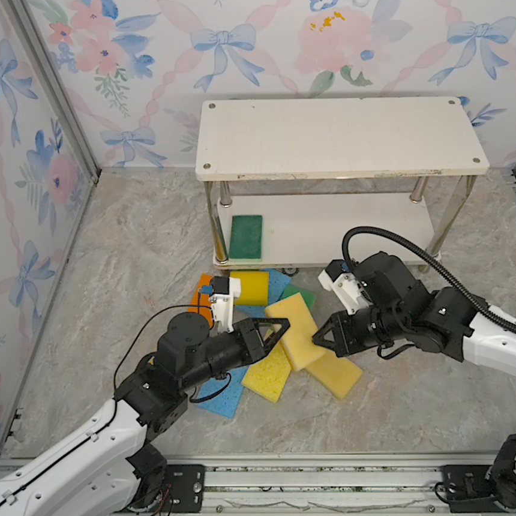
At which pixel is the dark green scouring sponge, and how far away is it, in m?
(246, 233), 0.997 m
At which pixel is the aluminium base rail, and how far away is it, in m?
(210, 507), 0.745 m
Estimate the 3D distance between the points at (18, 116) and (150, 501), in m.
0.77
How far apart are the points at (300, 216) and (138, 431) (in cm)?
60.1
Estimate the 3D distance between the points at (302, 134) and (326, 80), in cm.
31.3
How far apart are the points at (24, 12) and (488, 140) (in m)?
1.12
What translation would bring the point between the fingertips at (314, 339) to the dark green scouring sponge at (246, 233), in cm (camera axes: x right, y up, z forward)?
-13.5, 17.3, 23.4
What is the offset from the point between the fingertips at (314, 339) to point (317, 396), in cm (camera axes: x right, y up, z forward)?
1.3, -13.5, 9.4
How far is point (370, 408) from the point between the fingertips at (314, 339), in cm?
20.6
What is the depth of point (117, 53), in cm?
99.7
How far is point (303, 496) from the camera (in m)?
0.76
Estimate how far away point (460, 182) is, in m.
0.82
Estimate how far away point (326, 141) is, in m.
0.80
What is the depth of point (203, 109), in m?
0.85
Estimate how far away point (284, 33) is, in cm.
97.6
